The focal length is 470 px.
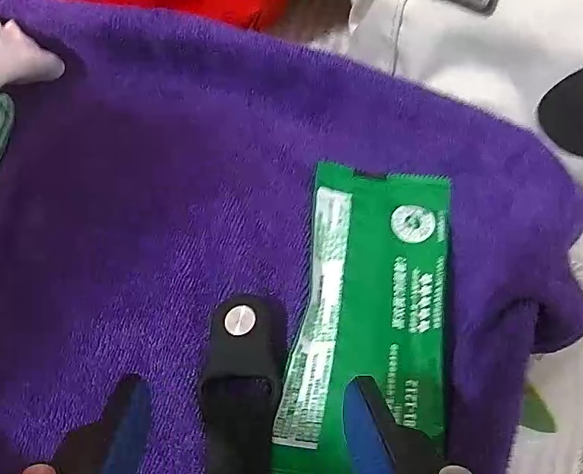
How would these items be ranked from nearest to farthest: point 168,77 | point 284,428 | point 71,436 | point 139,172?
1. point 71,436
2. point 284,428
3. point 139,172
4. point 168,77

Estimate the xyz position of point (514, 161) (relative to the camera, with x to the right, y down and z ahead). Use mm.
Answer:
(87, -30, 167)

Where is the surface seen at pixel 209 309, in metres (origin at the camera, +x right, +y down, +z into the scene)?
(-0.028, 0.025, 0.158)

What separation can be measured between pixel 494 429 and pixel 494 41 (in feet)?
0.452

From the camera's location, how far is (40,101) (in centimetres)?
20.8

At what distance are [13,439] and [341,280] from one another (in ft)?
0.421

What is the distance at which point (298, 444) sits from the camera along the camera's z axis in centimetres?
13.1

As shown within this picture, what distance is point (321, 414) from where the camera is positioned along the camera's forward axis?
0.136 m

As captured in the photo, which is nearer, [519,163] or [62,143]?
[519,163]

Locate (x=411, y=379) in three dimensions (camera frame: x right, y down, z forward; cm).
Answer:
(3.9, 4.5, 14.2)

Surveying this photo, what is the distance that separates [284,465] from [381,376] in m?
0.041

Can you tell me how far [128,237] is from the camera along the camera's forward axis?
173 mm

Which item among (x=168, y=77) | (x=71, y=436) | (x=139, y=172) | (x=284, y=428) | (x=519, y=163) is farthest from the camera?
(x=168, y=77)

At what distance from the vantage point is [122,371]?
0.144 metres

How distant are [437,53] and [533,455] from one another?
15.8 cm

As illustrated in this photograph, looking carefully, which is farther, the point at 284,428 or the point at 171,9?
the point at 171,9

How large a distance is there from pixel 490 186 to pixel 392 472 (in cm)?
12.7

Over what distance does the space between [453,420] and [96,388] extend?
0.117 m

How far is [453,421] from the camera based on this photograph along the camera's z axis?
13.1 centimetres

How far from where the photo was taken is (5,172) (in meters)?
0.186

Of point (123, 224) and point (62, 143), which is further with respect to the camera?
point (62, 143)

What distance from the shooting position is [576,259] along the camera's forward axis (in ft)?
0.593

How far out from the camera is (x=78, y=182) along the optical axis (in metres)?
0.185
